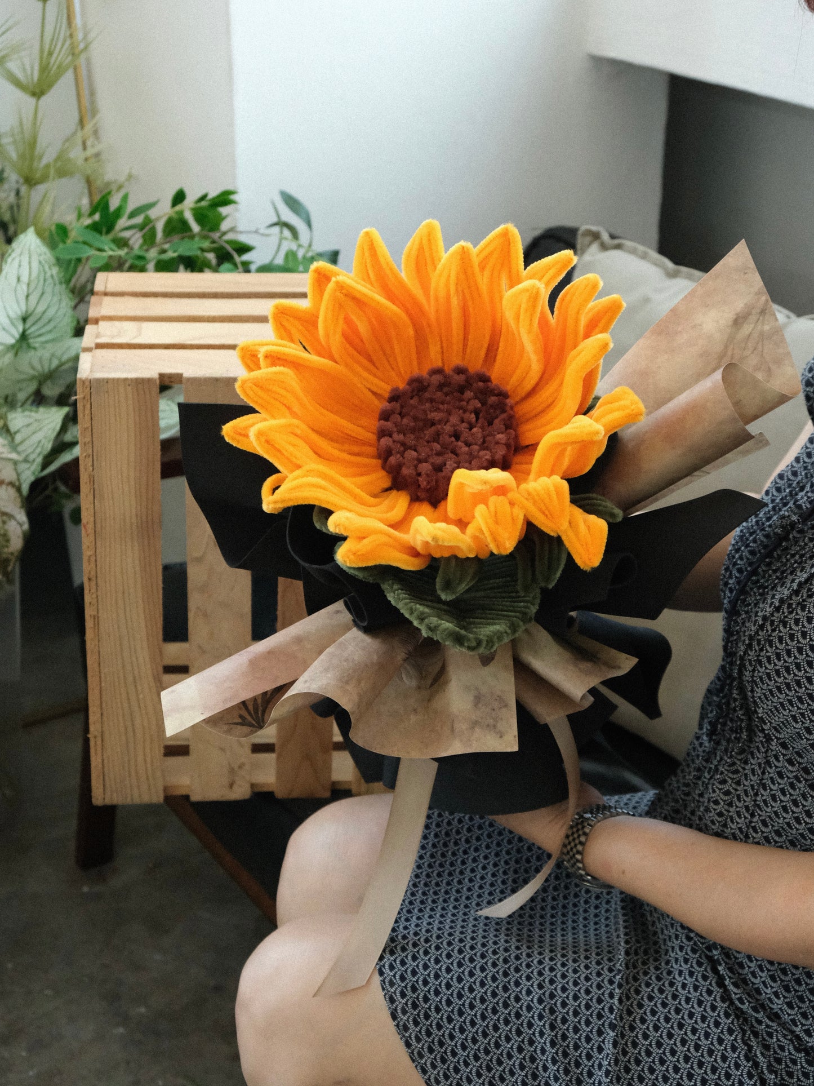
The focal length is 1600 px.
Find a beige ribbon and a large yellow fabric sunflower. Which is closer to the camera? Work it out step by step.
Beige ribbon: pixel (571, 776), depth ≈ 111.6 cm
Large yellow fabric sunflower: pixel (435, 400), depth ≈ 97.9 cm
Compare the depths: 97.9 < 111.6
Answer: large yellow fabric sunflower
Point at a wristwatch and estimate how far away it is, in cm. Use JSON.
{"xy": [579, 840], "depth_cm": 120.9}
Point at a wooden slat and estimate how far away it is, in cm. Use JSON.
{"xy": [89, 566], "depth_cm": 128.4}
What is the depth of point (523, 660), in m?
1.03
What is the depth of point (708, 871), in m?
1.16
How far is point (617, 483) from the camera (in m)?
1.01
